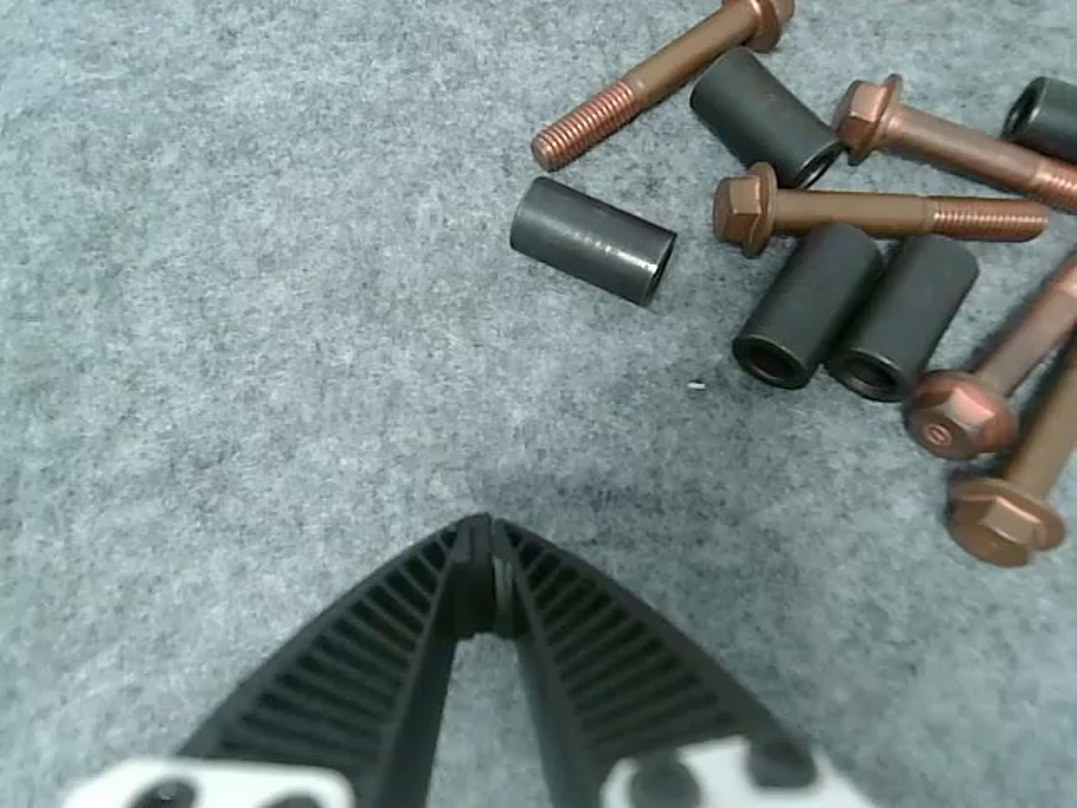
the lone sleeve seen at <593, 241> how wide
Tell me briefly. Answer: The physical width of the lone sleeve seen at <593, 241> comes out to 1.7 cm.
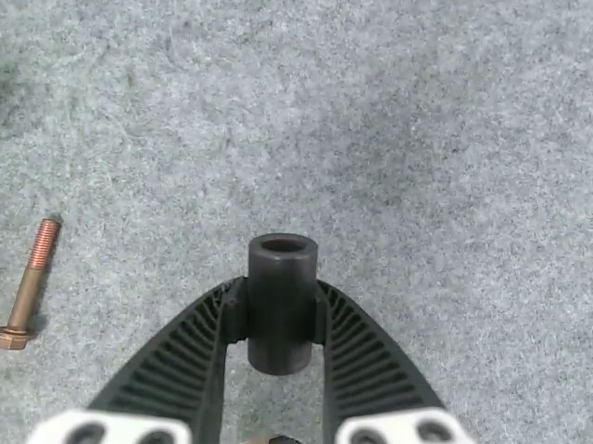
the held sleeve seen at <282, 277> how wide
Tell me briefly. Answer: The physical width of the held sleeve seen at <282, 277> comes out to 2.0 cm.
